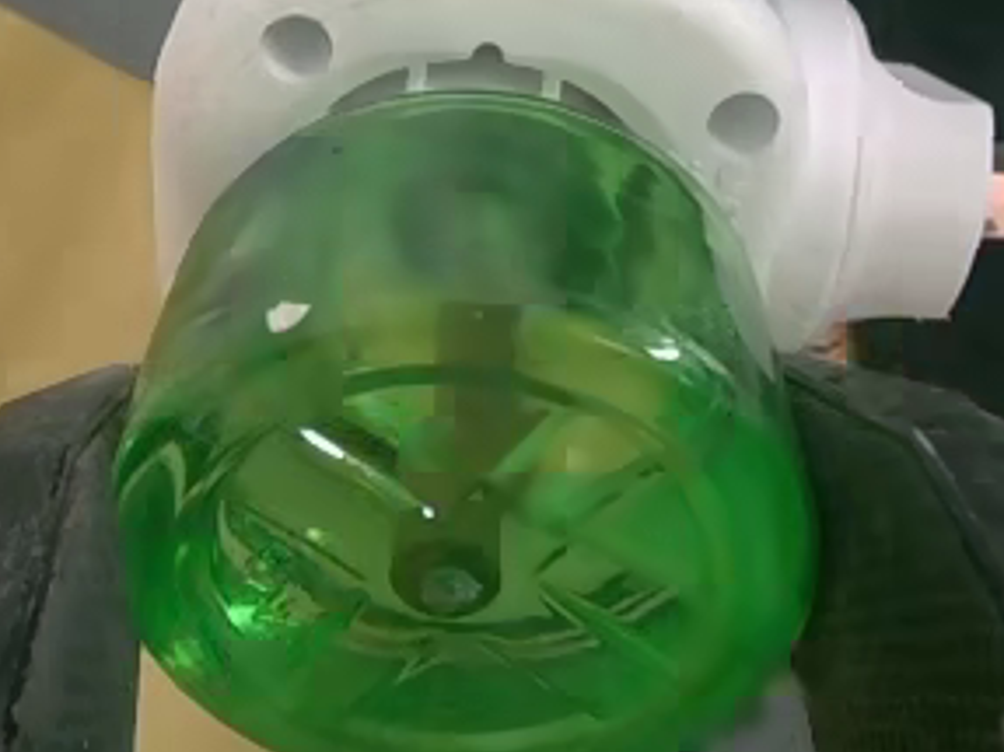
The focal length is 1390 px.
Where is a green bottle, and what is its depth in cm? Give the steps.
Position in the image: (463, 498)
Edge pixels: (121, 504), (780, 394)
Span in the image = sqrt((780 - 121)**2 + (504 - 394)**2) = 668 px
True span ~ 4.0 cm
Distance = focal length * true span / span in the image = 1390 * 4.0 / 668 = 8.3 cm
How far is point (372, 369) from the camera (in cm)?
7.9
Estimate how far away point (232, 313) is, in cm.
8.5
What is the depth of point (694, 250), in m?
0.09
